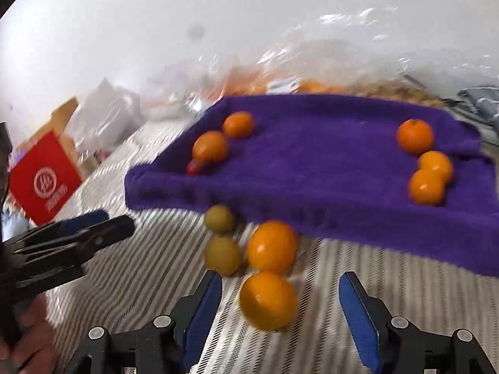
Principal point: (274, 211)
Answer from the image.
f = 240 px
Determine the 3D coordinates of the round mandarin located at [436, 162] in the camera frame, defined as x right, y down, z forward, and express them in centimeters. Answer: (14.0, -4.7, 17.5)
